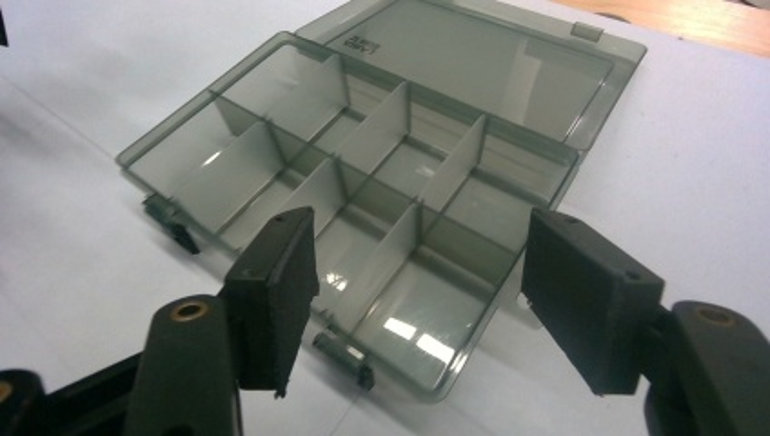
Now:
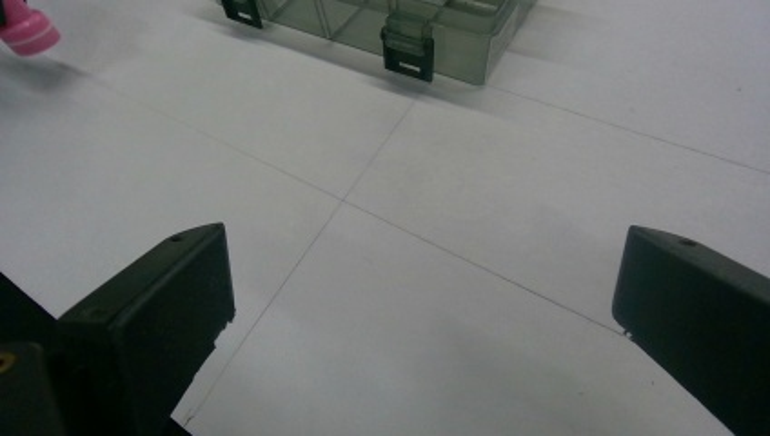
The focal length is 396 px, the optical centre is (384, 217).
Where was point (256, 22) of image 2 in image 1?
[190, 247]
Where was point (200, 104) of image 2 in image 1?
[110, 355]
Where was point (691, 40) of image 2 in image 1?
hidden
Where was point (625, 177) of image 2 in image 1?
out of view
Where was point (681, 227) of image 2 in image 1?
out of view
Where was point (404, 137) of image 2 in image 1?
out of view
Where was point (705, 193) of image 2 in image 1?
out of view
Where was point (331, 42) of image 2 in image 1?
hidden
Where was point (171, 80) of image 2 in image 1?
[86, 309]
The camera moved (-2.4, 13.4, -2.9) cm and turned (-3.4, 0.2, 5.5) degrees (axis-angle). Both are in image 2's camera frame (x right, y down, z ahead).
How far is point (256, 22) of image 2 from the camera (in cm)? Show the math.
Match in image 1: (190, 247)
Lens distortion: small
With the camera's turn undone = (190, 247) rotated by (3.4, -0.2, -5.5) degrees = (192, 242)
Shift in y = 242 − 22 = 220 px
Pixels from centre = 242 − 217 = 25 px
Depth = (focal length × move down − pixels from centre × move ahead) / shift = (396 × 13.4 − 25 × (-2.9)) / 220 = (5306.4 − (-72.5)) / 220 = 5378.9 / 220 = 24.4 cm
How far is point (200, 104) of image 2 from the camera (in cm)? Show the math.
Match in image 1: (110, 355)
Lens distortion: small
With the camera's turn undone = (110, 355) rotated by (3.4, -0.2, -5.5) degrees = (127, 354)
Shift in y = 354 − 104 = 250 px
Pixels from centre = 354 − 217 = 137 px
Depth = (focal length × move down − pixels from centre × move ahead) / shift = (396 × 13.4 − 137 × (-2.9)) / 250 = (5306.4 − (-397.3)) / 250 = 5703.7 / 250 = 22.8 cm
